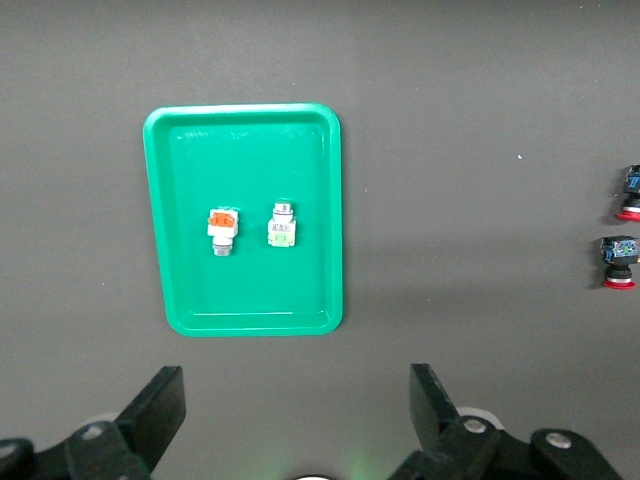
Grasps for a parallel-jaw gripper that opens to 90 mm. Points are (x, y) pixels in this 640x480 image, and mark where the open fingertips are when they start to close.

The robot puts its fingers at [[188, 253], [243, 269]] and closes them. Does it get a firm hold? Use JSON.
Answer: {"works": false, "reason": "misses"}

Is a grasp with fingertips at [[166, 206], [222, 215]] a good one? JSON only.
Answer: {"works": false, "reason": "finger_hits_object"}

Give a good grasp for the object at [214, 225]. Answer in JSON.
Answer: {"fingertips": [[205, 228], [245, 233]]}

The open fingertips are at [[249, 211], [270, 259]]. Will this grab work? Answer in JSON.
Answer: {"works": false, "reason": "misses"}

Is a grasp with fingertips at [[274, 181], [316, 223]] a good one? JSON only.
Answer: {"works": false, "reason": "slips"}

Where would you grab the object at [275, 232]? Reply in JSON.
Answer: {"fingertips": [[263, 221], [303, 222]]}

